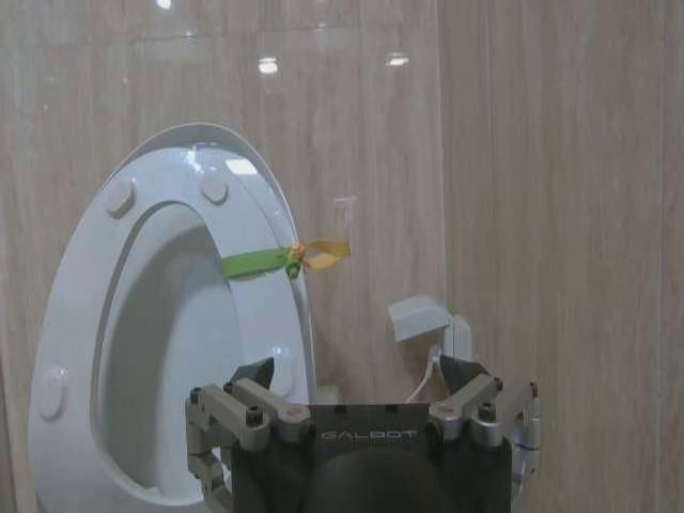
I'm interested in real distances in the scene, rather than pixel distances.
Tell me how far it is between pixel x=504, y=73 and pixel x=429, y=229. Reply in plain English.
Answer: As the crow flies, pixel x=504, y=73 to pixel x=429, y=229 is 26.9cm.
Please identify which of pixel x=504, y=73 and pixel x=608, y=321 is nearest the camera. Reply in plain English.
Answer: Out of pixel x=504, y=73 and pixel x=608, y=321, closest to the camera is pixel x=608, y=321.
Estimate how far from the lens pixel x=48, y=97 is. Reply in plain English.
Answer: By my estimate, pixel x=48, y=97 is 74.9cm from the camera.
